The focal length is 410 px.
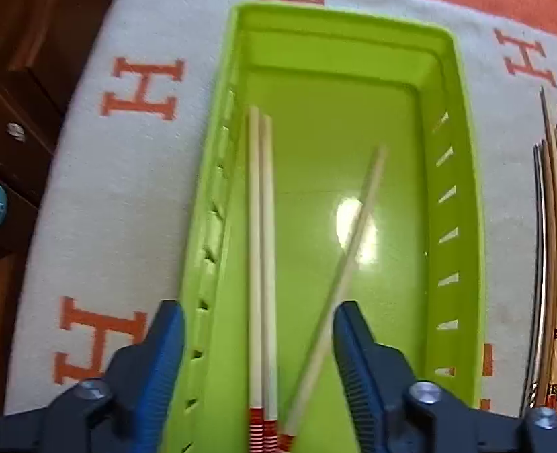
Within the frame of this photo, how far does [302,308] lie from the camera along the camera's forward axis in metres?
0.19

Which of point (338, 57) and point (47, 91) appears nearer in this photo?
point (338, 57)

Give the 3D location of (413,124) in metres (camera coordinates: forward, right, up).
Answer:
(0.219, 0.076, 0.057)

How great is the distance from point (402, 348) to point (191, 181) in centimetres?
13.2

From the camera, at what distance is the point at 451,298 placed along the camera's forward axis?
6.60 inches

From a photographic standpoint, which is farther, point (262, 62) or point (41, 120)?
point (41, 120)

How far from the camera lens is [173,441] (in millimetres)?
134

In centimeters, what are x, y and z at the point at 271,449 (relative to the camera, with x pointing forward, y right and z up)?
(16.3, -0.2, -9.8)

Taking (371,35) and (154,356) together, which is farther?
(371,35)

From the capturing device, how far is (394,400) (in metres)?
0.08

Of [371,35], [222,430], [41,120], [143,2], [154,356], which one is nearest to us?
[154,356]

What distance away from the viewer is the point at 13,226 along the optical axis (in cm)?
30.3

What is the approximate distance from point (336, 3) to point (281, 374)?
0.753ft

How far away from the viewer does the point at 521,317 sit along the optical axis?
0.19 meters

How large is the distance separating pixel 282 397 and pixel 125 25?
241 millimetres

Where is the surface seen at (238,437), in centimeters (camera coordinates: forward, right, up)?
(16.8, -1.7, -9.5)

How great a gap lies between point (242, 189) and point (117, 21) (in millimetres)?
153

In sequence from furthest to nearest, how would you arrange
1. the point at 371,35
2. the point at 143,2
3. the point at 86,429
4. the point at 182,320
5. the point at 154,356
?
1. the point at 143,2
2. the point at 371,35
3. the point at 182,320
4. the point at 154,356
5. the point at 86,429

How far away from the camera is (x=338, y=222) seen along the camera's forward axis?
0.20m

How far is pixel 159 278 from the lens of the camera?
0.628ft

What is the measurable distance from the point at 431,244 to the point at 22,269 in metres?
0.34

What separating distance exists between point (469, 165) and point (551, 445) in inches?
5.20

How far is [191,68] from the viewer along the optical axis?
228 mm
